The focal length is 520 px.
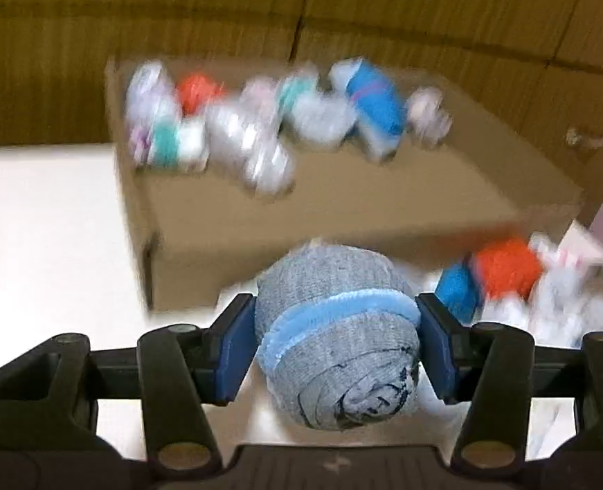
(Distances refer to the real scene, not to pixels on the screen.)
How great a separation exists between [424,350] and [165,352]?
0.061m

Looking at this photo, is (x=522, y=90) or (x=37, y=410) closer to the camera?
(x=37, y=410)

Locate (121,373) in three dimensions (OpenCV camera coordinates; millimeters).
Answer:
(-36, 27, 98)

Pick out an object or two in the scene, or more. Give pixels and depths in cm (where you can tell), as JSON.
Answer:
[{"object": "light blue band", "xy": [339, 309]}, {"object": "cardboard box", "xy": [340, 214], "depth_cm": 31.7}, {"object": "white table", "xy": [42, 228], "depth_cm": 24.9}]

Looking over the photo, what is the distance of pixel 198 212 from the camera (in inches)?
11.37

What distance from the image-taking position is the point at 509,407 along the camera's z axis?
7.1 cm

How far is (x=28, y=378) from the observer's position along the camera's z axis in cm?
8.6

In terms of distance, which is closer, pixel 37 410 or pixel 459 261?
pixel 37 410

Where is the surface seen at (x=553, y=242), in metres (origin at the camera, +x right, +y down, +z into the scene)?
(0.178, 0.002, 0.335)

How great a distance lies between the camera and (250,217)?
0.970ft

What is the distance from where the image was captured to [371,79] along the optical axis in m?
0.395

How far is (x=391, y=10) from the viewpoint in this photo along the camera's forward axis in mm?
412

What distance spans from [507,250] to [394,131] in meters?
0.142

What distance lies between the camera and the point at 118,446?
0.172 metres

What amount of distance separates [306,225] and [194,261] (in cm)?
10.5

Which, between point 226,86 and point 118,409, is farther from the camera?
point 226,86

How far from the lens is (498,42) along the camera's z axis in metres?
0.479

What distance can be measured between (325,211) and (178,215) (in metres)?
0.089
